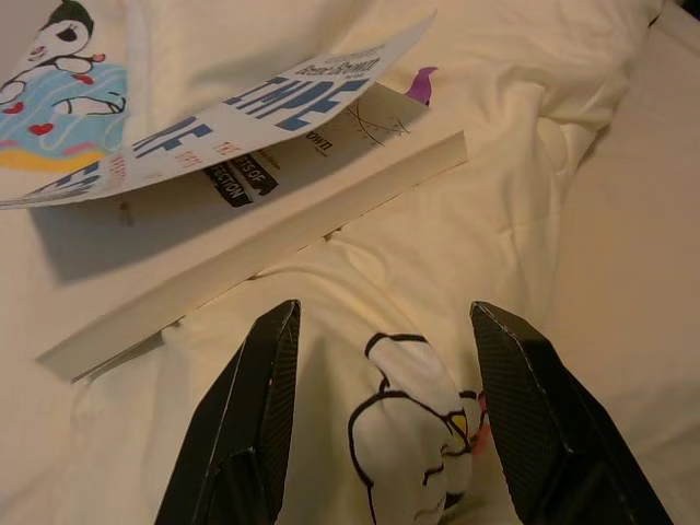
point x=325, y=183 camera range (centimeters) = 20.3
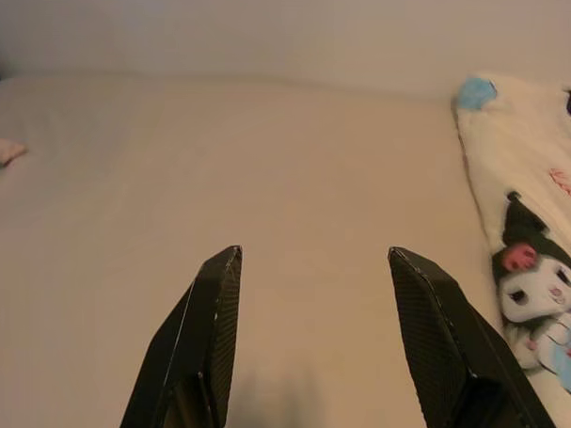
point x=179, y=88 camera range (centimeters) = 87.2
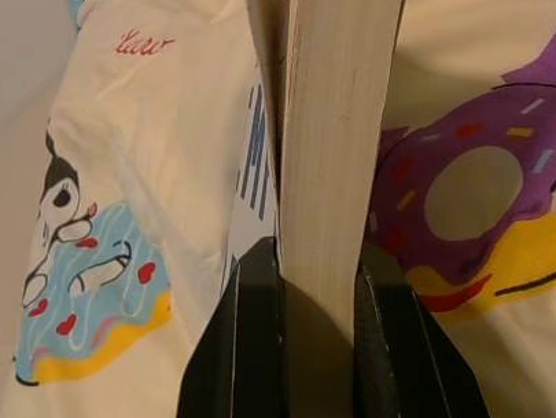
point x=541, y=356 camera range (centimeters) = 12.1
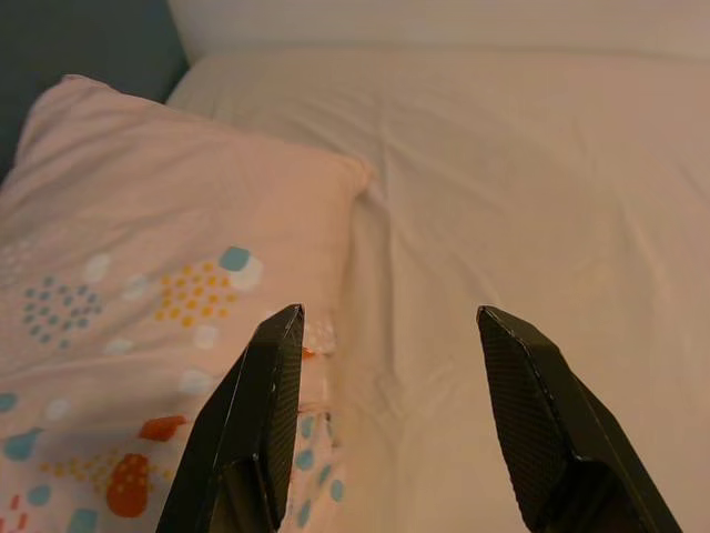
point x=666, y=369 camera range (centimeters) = 41.7
